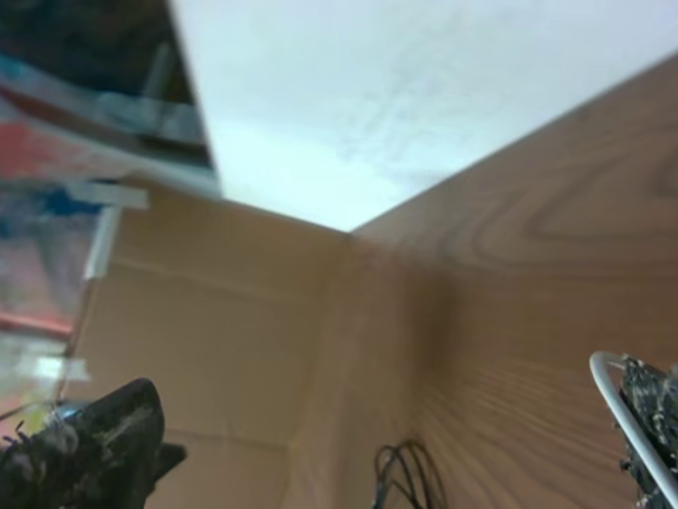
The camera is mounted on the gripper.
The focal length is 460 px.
Query: Which is nearer to the camera, would you say: the spot at pixel x=10, y=340 or the spot at pixel x=657, y=228?
[1] the spot at pixel x=10, y=340
[2] the spot at pixel x=657, y=228
Result: 2
Query: am i right that the spot at pixel x=613, y=62 is further from camera than the spot at pixel x=199, y=455
[1] No
[2] Yes
Result: 1
Query: depth of the spot at pixel x=413, y=139
[1] 0.256 meters
[2] 0.119 meters
[3] 0.551 meters
Result: 3
Query: What's the range from the camera to the spot at pixel x=550, y=33?
[1] 0.307 meters
[2] 0.191 meters
Result: 1
Query: How far away does the spot at pixel x=254, y=48 sit from the point where this was shot?
[1] 0.448 meters
[2] 0.316 meters
[3] 0.224 meters
Result: 1
Query: How far from the spot at pixel x=10, y=340 is the spot at pixel x=254, y=48?
[1] 2.202 meters
[2] 1.091 meters
Result: 2
Query: Estimate, in the real 3D scene, the distance from the spot at pixel x=613, y=62 to the spot at pixel x=199, y=455.
[1] 1.869 meters
[2] 1.249 meters
[3] 0.558 meters
[4] 0.835 meters
Result: 2
